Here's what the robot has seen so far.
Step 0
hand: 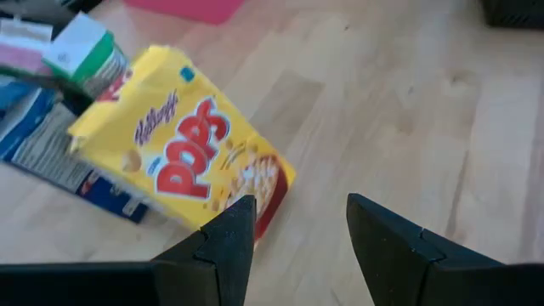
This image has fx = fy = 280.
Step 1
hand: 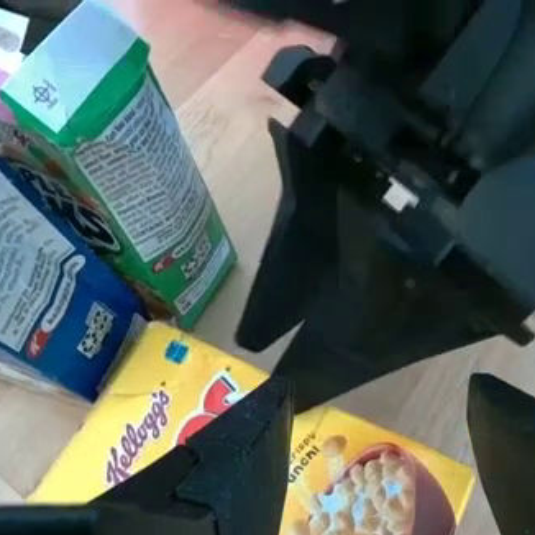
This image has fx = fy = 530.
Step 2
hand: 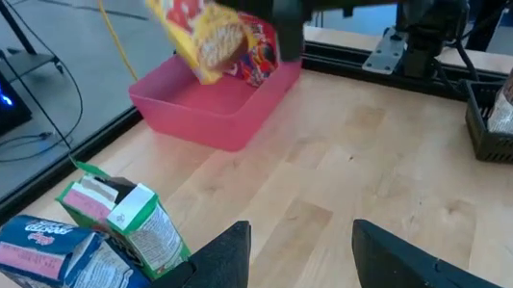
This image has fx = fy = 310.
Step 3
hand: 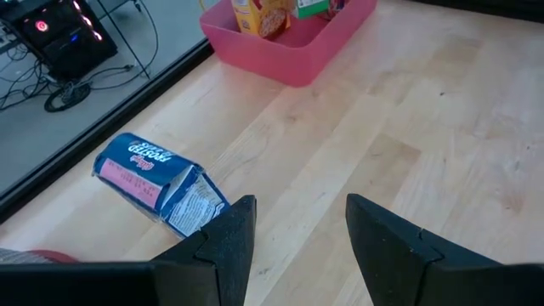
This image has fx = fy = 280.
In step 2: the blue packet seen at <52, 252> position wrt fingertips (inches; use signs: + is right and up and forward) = -5.9, -2.3, +2.9
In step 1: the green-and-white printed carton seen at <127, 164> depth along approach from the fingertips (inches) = 2.3
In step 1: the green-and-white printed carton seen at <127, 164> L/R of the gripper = left
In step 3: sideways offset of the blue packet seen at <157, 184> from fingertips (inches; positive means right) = -3.2
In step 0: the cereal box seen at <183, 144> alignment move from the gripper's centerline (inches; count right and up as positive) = -2.4, +0.4
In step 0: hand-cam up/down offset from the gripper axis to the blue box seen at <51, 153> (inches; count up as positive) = +0.1
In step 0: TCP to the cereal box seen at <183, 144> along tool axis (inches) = 1.9
